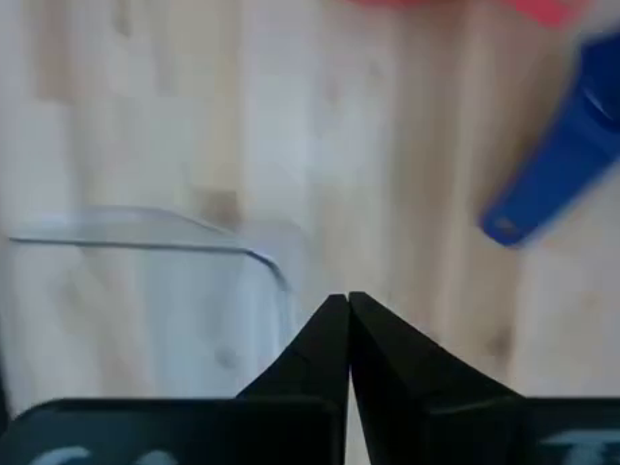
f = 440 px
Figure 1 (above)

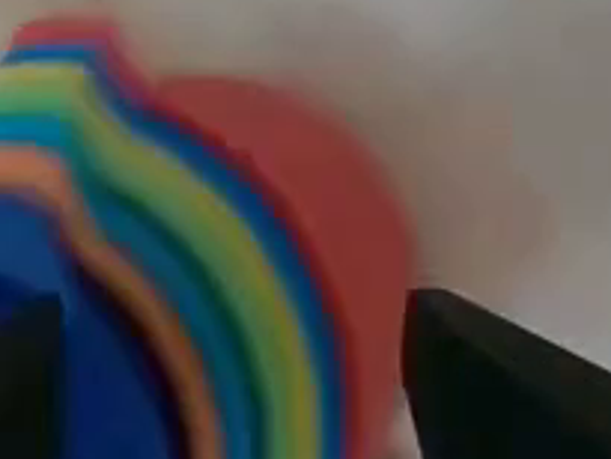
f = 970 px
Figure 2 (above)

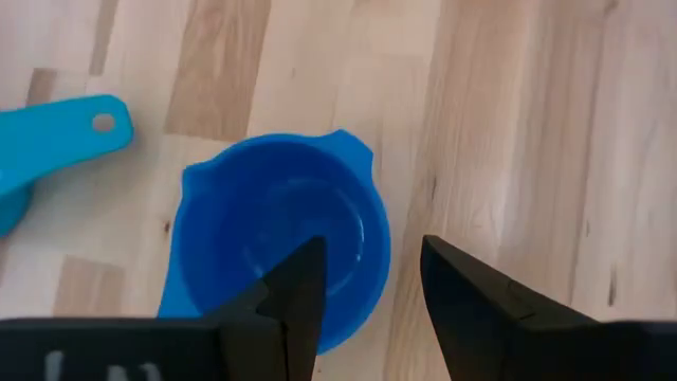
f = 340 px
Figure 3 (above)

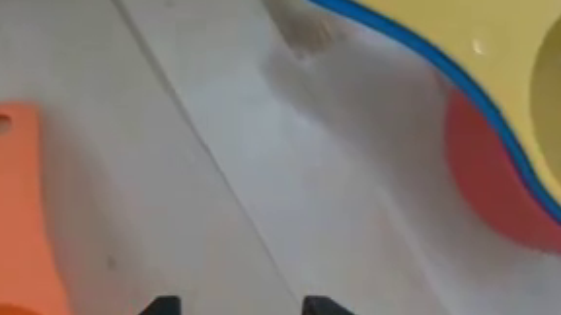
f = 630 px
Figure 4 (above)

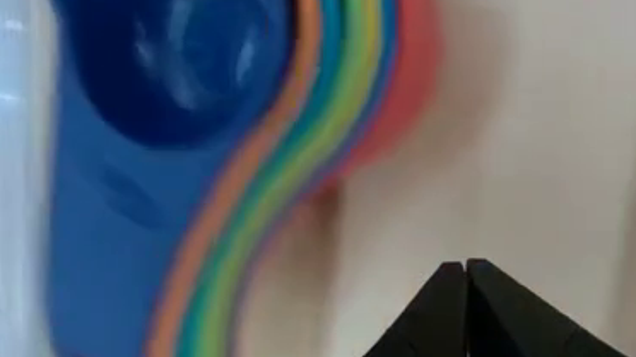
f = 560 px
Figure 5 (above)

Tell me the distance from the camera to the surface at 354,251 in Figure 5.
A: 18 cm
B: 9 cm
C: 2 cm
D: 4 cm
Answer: A: 18 cm
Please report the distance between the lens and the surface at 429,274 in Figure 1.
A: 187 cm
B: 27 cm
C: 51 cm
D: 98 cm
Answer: B: 27 cm
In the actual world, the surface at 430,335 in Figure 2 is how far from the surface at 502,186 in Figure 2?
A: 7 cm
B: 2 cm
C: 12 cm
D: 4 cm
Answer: A: 7 cm
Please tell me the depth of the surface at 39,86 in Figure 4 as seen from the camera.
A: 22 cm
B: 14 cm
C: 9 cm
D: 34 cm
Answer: A: 22 cm
